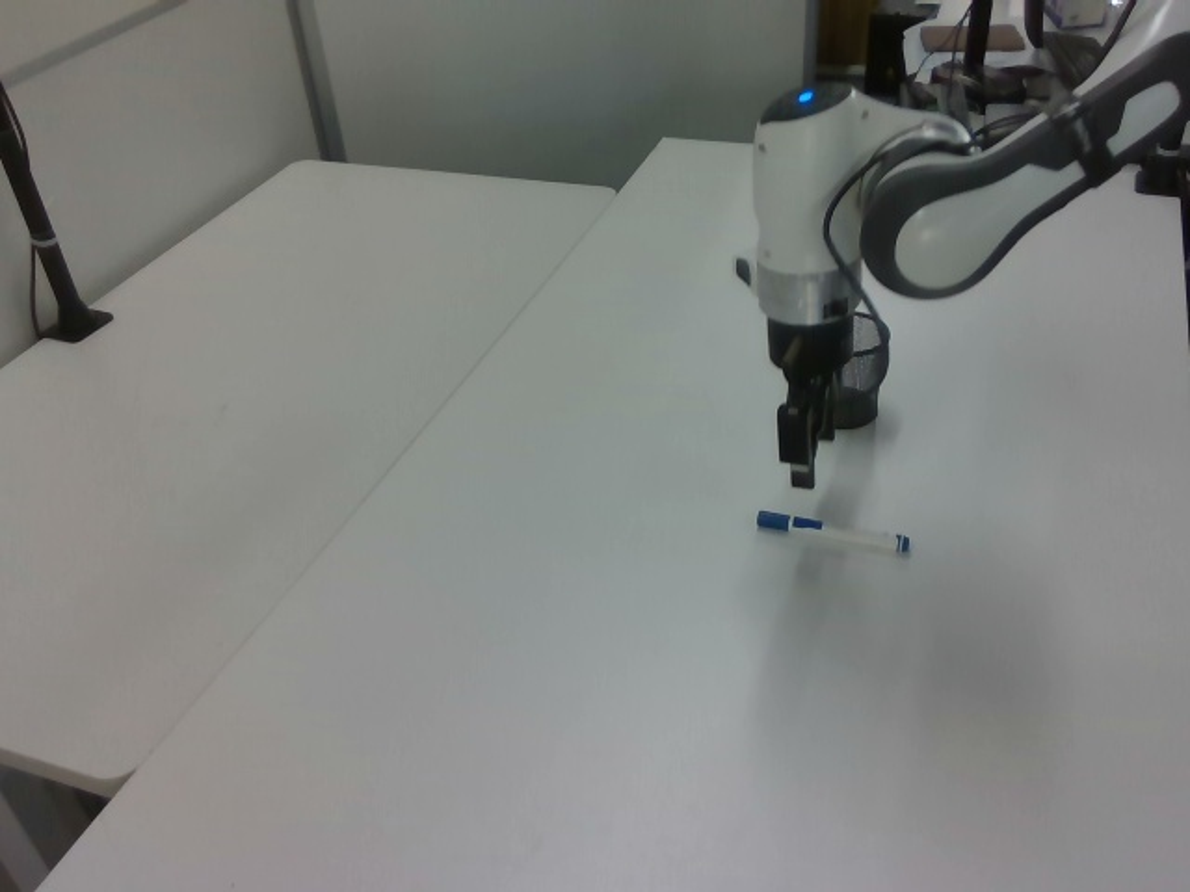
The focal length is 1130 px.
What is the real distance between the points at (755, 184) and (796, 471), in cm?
26.6
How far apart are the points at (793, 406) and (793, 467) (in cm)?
7.5
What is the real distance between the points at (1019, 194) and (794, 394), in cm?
26.9
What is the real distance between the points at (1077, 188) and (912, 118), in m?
0.15
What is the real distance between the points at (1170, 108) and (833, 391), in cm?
37.7
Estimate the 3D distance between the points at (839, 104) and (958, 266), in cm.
15.5
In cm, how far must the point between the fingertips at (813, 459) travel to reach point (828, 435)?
3.9
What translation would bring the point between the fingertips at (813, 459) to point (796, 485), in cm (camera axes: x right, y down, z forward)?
-2.3, 2.3, -3.9
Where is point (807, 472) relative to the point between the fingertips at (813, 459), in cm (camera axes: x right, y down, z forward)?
-1.5, 1.1, -4.9
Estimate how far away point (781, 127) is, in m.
0.86
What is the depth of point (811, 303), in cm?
93.1
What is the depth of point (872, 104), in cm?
87.1
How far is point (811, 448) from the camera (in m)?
1.01
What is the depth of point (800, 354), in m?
0.97
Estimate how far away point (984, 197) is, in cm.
78.7
